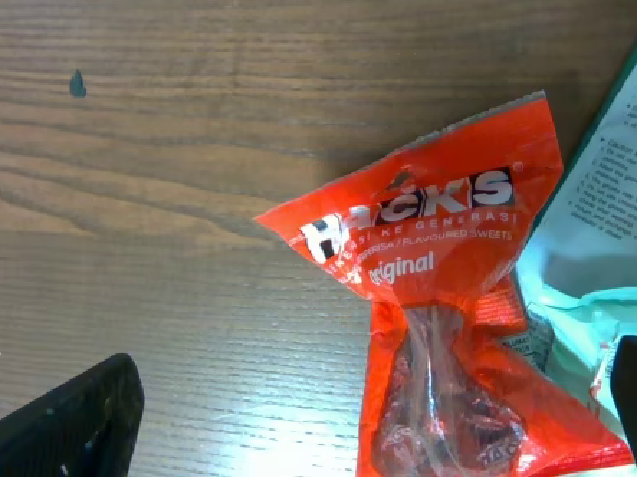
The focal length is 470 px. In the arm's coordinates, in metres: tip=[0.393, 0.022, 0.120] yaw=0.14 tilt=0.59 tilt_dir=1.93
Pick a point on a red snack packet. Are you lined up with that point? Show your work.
Red snack packet: pixel (413, 227)
Going straight down, the gripper lands at: (394, 344)
Error right in the picture ≈ 0.007 m
Error up in the picture ≈ 0.041 m
Picture right, in the arm's axes = (cos(yaw), sin(yaw)) = (cos(0.14), sin(0.14)) = (0.990, 0.140)
Picture up, in the arm's axes = (-sin(yaw), cos(yaw)) = (-0.140, 0.990)
Move = error right × picture right + error up × picture up = 0.007 × (0.990, 0.140) + 0.041 × (-0.140, 0.990) = (0.001, 0.042) m
Target = tip + move = (0.393, 0.022) + (0.001, 0.042) = (0.394, 0.064) m
Length of the move = √(0.001² + 0.042²) = 0.042 m
Lined up (within 0.02 m)? 0.042 ≥ 0.02, so no
